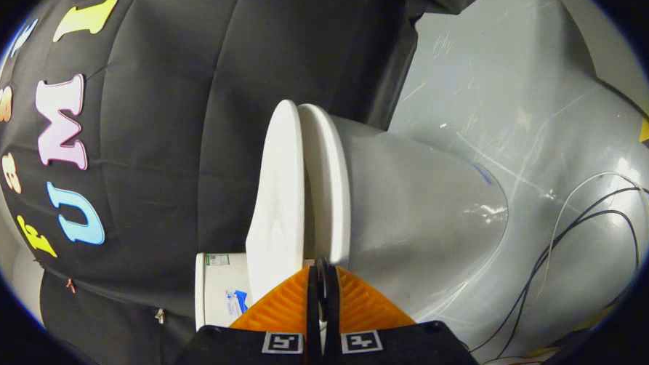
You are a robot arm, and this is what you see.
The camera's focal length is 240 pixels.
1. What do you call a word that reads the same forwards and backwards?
A palindrome
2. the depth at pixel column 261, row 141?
About 686 mm
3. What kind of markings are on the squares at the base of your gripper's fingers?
They have black-and-white blocky patterns, like small coded tags.
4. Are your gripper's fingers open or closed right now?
Closed, or nearly so
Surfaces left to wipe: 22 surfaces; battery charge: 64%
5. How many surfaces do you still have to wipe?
I still have 22 surfaces to wipe.
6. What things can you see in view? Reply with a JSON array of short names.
["toilet", "black cloth wall", "colourful letters", "grey floor", "cables", "orange gripper fingers"]
